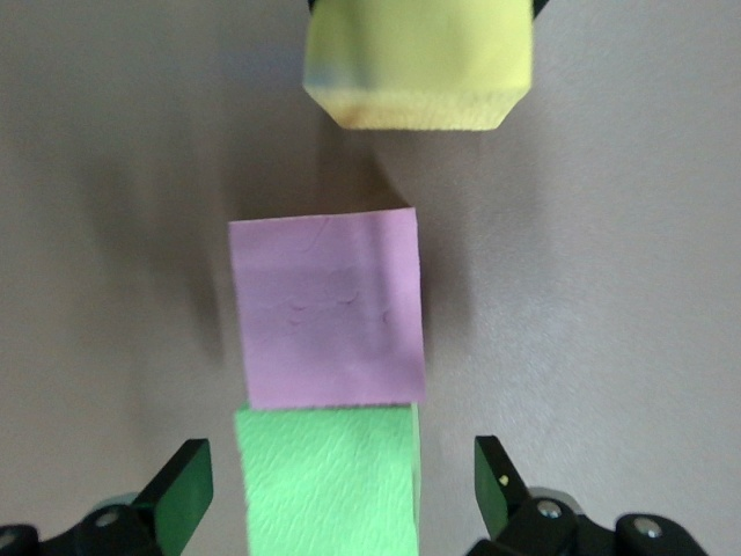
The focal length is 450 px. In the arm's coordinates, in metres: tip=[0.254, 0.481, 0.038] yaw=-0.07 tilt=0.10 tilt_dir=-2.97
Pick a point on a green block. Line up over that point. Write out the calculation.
Green block: pixel (330, 474)
Going straight down, the gripper lands at: (343, 442)
Offset right in the picture ≈ -0.001 m
Offset up in the picture ≈ 0.001 m
Picture right, in the arm's axes = (cos(yaw), sin(yaw)) = (cos(-0.07), sin(-0.07)) = (0.998, -0.070)
Picture up, in the arm's axes = (-sin(yaw), cos(yaw)) = (0.070, 0.998)
Move = offset right × picture right + offset up × picture up = -0.001 × (0.998, -0.070) + 0.001 × (0.070, 0.998) = (-0.001, 0.001) m
Target = tip + move = (0.254, 0.481) + (-0.001, 0.001) = (0.253, 0.482) m
Length of the move = √((-0.001)² + 0.001²) = 0.001 m
Lined up before the move (within 0.02 m)? 0.001 < 0.02, so yes
